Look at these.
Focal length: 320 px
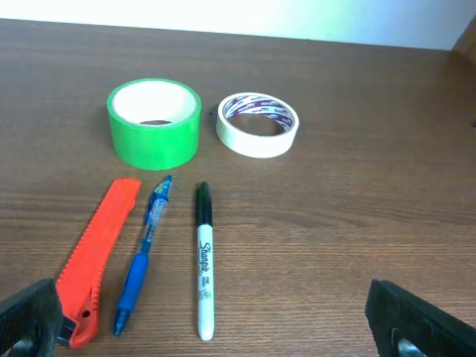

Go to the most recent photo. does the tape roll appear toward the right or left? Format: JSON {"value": "left"}
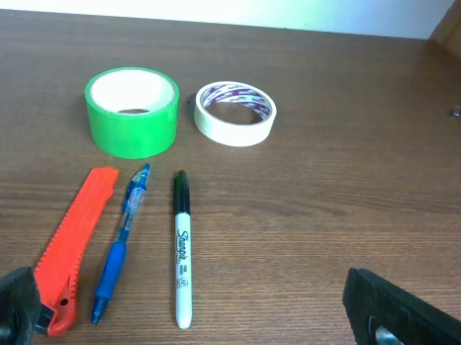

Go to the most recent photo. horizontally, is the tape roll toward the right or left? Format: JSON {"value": "left"}
